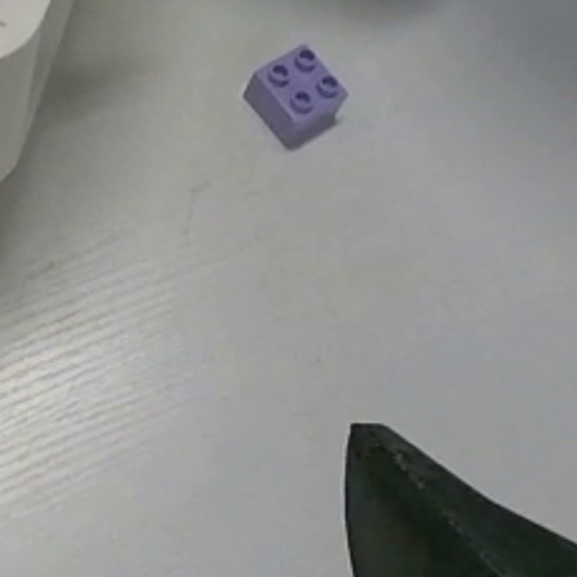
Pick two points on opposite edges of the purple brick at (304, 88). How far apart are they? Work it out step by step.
True size ≈ 3.7 cm
Endpoints: (265, 122), (329, 68)
Size in pixels = sqrt((329 - 265)^2 + (122 - 68)^2) = 84 px
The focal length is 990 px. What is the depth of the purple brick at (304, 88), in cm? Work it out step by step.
Depth = focal length * true size / size in pixels = 990 * 3.7 / 84 = 43.6 cm
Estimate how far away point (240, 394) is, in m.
0.403
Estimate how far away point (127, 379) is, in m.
0.396
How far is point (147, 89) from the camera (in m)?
0.445
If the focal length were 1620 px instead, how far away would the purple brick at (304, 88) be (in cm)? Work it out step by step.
Depth = focal length * true size / size in pixels = 1620 * 3.7 / 84 = 71.4 cm
